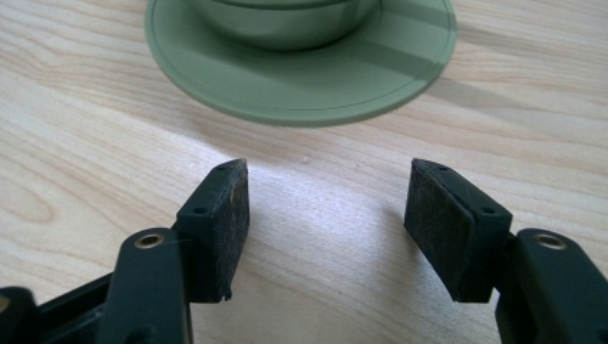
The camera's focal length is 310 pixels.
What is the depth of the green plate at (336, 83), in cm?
14.3
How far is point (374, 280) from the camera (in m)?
0.100
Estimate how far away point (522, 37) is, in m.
0.162
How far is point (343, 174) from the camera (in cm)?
11.9
